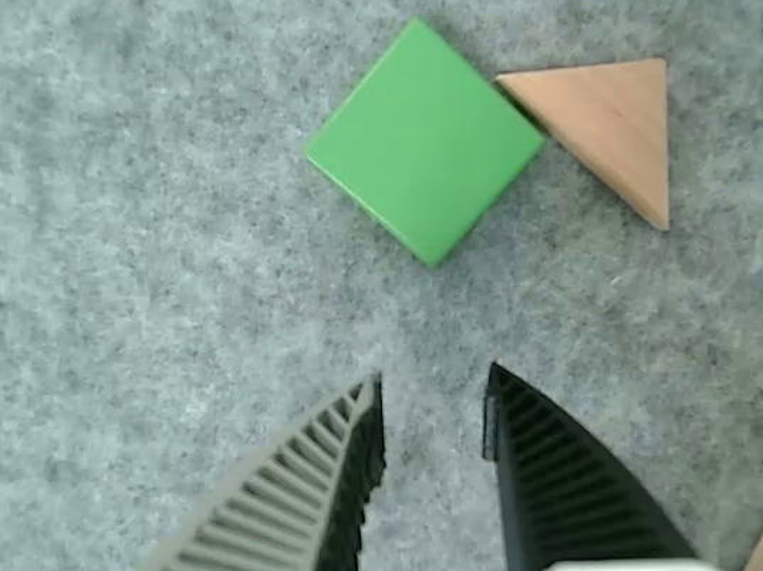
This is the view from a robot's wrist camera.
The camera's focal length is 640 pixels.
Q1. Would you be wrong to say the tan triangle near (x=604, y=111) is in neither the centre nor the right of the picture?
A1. yes

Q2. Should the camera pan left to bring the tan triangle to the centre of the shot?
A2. no

